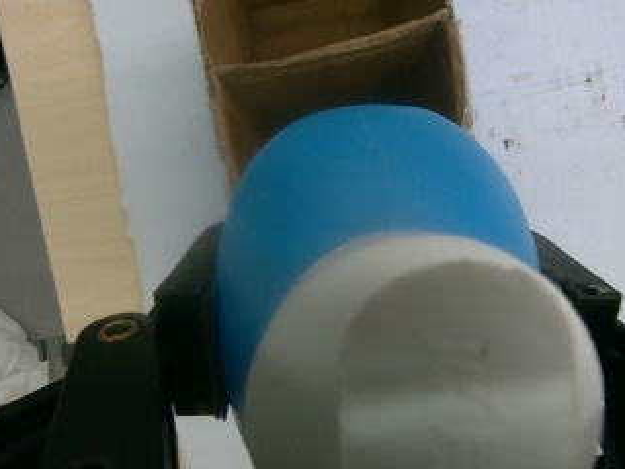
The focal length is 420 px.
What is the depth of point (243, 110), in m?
0.201
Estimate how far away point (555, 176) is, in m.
0.318
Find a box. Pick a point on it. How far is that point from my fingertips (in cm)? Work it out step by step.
Where the fingertips would meet: at (365, 259), depth ≈ 11.2 cm
Box: at (307, 55), depth ≈ 15.9 cm
Ahead = object depth − fingertip depth = 15.9 − 11.2 = 4.7 cm
Right of the fingertips ≈ -1.7 cm
Down from the fingertips ≈ -7.4 cm
Distance = √(ahead² + right² + down²) = √(4.7² + (-1.7)² + (-7.4)²) = 8.9 cm
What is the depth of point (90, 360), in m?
0.065
